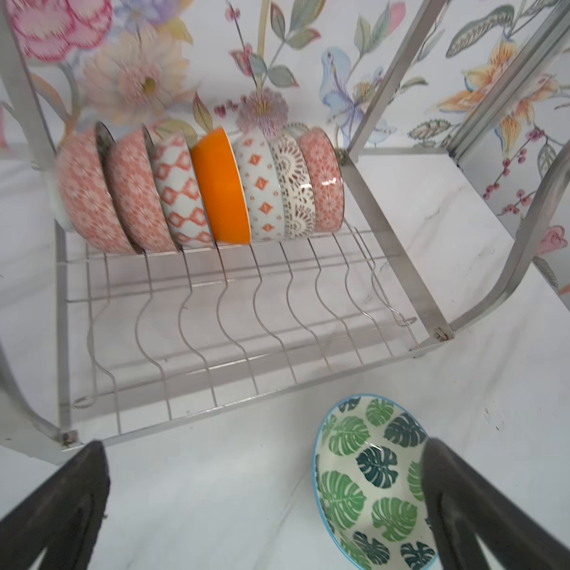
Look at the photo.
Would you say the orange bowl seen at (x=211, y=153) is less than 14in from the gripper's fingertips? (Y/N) Y.
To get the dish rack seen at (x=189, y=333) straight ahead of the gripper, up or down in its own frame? Down.
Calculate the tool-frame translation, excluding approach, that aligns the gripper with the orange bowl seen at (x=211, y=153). 0.049m left, 0.051m up.
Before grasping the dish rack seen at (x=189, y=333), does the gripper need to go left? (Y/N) Y.
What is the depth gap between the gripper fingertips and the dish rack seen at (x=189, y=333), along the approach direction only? 0.214m forward.
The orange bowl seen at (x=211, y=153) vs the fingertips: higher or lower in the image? Higher.
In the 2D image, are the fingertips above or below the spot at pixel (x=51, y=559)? Above.
